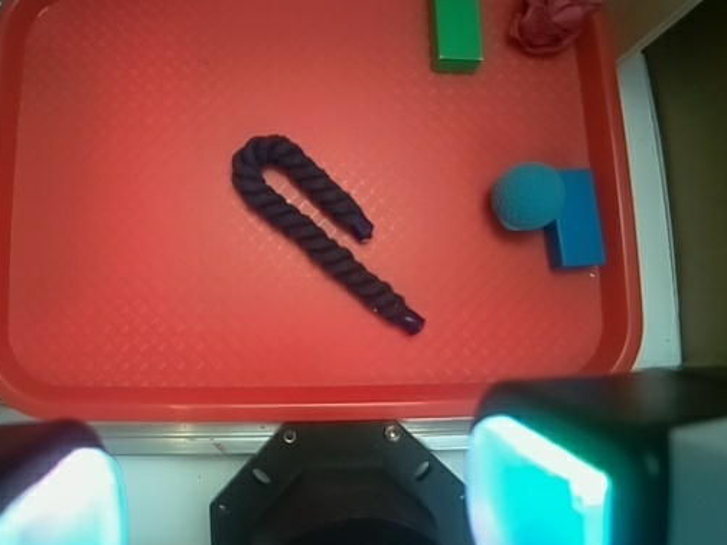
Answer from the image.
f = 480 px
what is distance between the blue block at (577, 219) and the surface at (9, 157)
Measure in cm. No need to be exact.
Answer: approx 36 cm
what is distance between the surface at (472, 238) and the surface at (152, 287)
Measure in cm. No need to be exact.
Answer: approx 20 cm
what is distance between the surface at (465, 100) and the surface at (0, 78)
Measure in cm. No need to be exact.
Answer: approx 30 cm
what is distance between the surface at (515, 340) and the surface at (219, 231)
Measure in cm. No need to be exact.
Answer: approx 20 cm
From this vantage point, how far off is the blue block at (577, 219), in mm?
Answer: Estimated at 310 mm.
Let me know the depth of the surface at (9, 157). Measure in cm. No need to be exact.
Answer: Somewhere near 27 cm.
